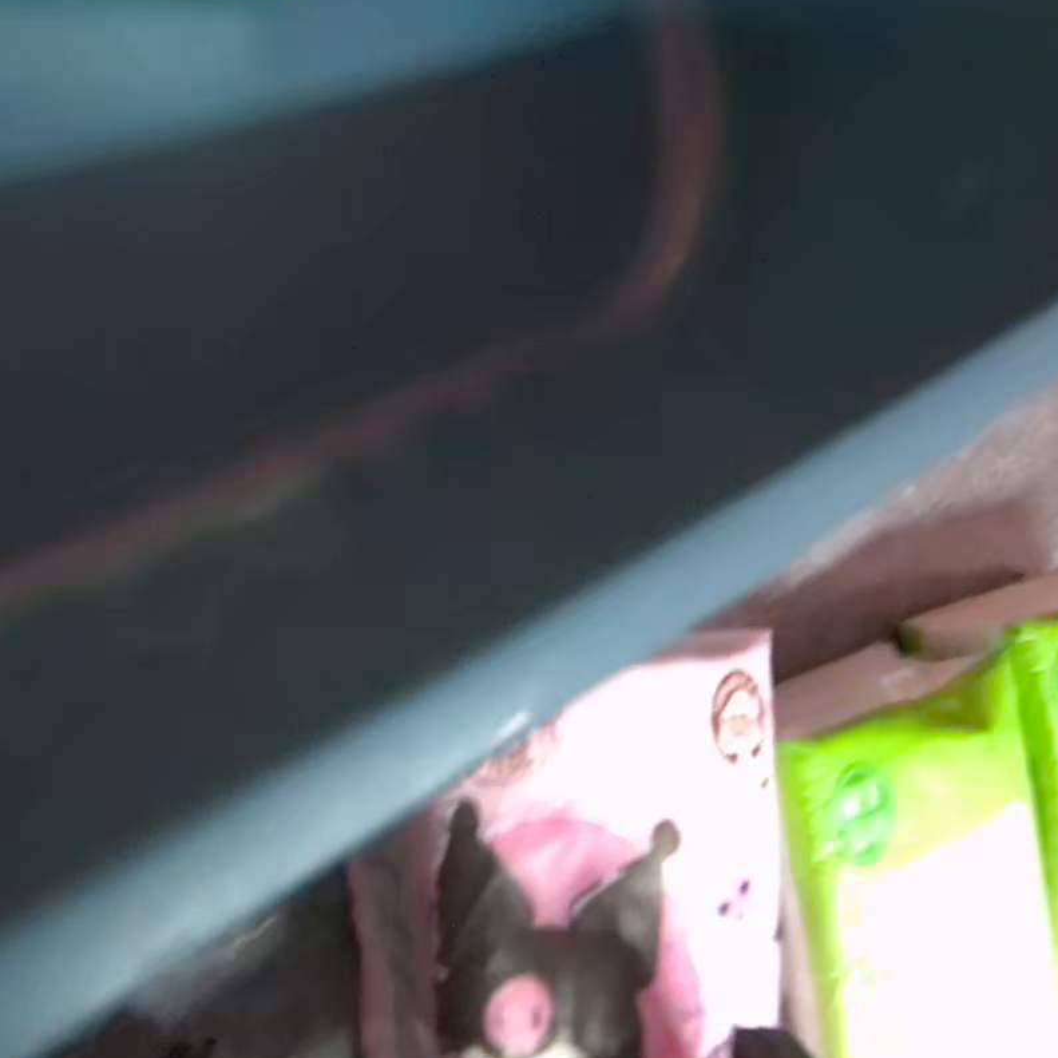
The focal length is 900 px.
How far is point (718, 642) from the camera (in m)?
0.112
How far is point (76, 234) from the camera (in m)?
0.098
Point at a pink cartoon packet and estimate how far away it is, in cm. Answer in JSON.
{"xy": [566, 911], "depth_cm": 9.6}
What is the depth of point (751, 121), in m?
0.132
